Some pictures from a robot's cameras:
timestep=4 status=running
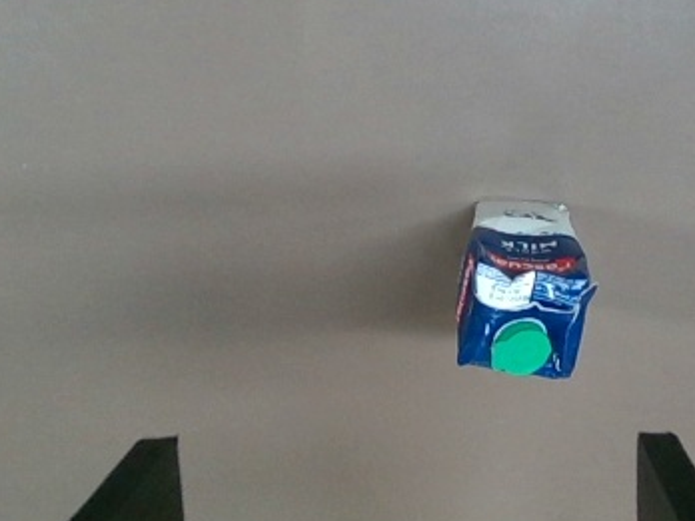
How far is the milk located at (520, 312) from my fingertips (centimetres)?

26.9 cm

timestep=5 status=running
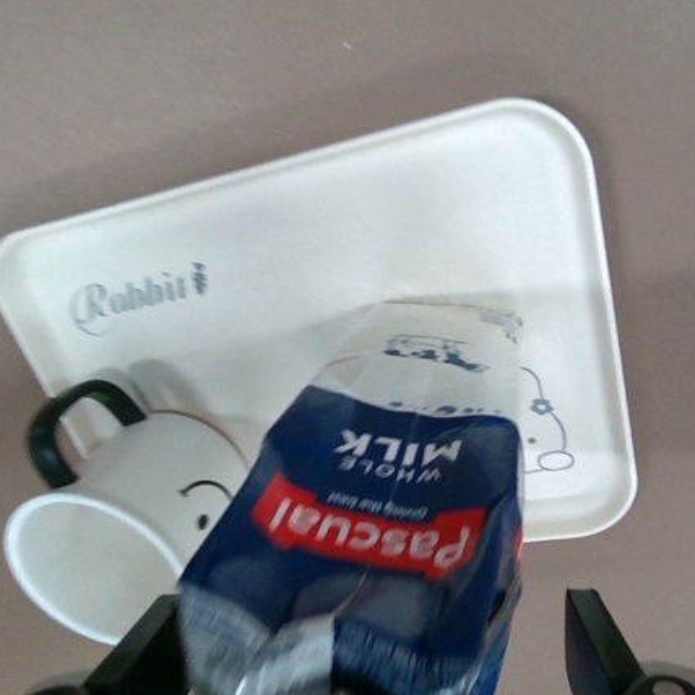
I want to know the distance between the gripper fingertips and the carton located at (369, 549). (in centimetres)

3.7 cm

